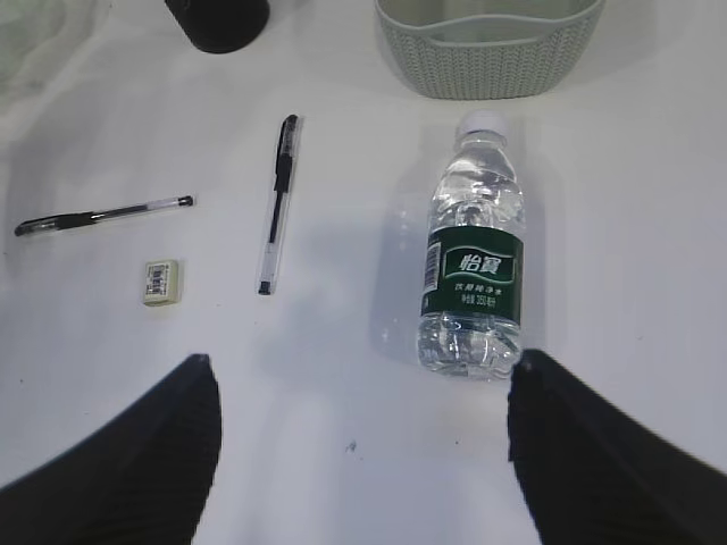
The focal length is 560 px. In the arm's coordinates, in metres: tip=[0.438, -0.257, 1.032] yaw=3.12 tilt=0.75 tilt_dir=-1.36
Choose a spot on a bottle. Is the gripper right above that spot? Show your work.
Bottle: pixel (476, 267)
Spot straight below the gripper: (433, 401)
Error right in the image: about 0.031 m
Error up in the image: about 0.074 m
Image right, in the arm's axes = (cos(yaw), sin(yaw)) = (cos(3.12), sin(3.12)) = (-1.000, 0.022)
Image up, in the arm's axes = (-sin(yaw), cos(yaw)) = (-0.022, -1.000)
Move = error right * image right + error up * image up = 0.031 * (-1.000, 0.022) + 0.074 * (-0.022, -1.000) = (-0.033, -0.073) m
Target = tip + move = (0.438, -0.257) + (-0.033, -0.073) = (0.405, -0.330) m
Length of the move = sqrt((-0.033)^2 + (-0.073)^2) = 0.080 m
Lined up (within 0.02 m)? 0.080 >= 0.02, so no
